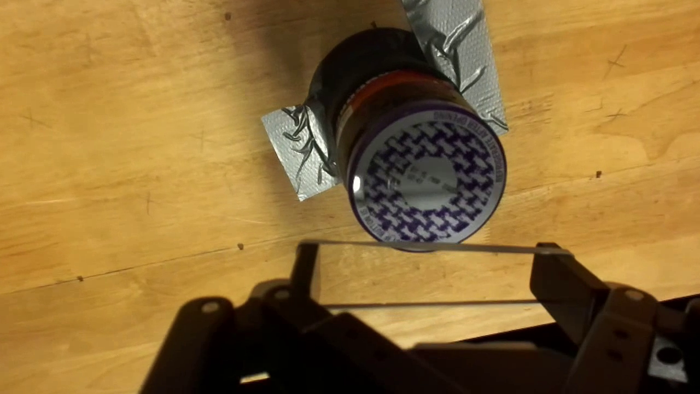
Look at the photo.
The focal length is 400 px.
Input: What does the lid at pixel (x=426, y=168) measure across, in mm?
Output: About 65 mm.
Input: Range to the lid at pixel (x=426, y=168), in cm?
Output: Its depth is about 16.4 cm.
